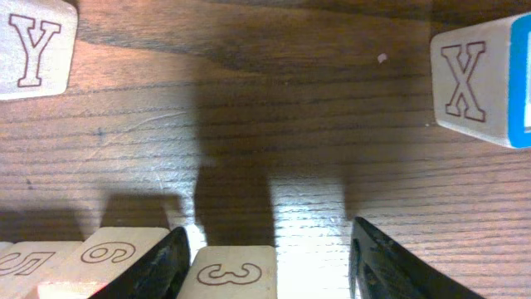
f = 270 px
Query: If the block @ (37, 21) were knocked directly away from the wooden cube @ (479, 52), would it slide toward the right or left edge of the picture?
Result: Left
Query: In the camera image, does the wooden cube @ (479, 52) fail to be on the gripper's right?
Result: No
